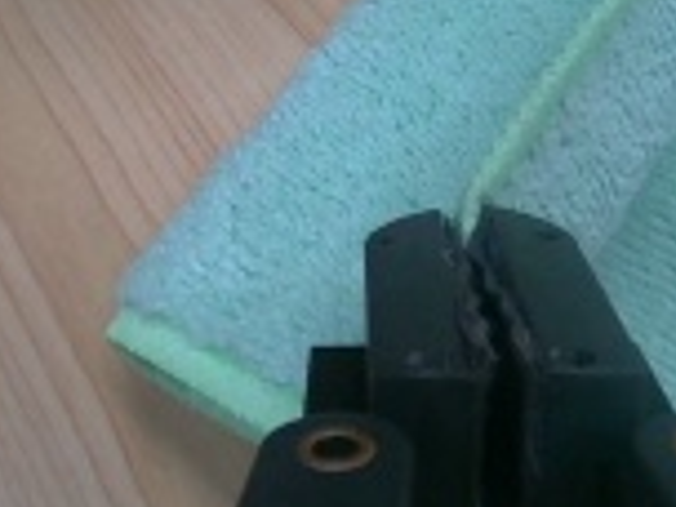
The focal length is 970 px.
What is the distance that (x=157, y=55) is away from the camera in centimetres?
19.5

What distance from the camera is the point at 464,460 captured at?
7.8 cm

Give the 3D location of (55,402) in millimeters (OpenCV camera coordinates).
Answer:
(-47, 25, 163)

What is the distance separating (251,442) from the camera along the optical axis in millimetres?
152

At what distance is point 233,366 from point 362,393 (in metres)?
0.062

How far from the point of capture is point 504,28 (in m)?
0.177

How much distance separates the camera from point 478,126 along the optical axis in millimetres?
167

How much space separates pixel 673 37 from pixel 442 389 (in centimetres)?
10.3

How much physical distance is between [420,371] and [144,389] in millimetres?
94

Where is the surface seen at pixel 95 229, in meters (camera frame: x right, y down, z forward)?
(-0.044, -0.005, 0.178)

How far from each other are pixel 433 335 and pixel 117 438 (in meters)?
0.090

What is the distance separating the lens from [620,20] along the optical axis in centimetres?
15.7

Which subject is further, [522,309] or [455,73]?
[455,73]

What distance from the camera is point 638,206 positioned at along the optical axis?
0.164 metres

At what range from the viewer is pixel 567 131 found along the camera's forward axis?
147 mm

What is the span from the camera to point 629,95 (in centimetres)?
15.0

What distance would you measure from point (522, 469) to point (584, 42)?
0.097 metres

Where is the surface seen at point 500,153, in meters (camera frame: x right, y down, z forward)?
(0.025, -0.015, 0.144)

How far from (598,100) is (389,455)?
95mm
